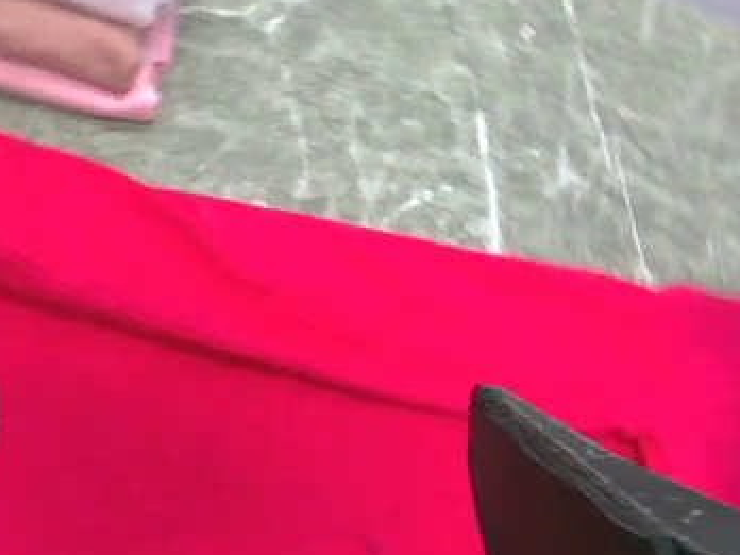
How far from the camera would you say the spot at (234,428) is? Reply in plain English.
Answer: It's 37.6 centimeters away.
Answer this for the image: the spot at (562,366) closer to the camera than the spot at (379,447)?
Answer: no
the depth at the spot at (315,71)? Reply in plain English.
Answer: 48.4 centimeters.
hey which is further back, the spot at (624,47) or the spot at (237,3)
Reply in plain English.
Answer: the spot at (624,47)
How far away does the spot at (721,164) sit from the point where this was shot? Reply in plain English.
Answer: Approximately 62.8 centimeters.
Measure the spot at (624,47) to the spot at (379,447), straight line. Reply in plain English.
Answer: Roughly 37.5 centimeters.
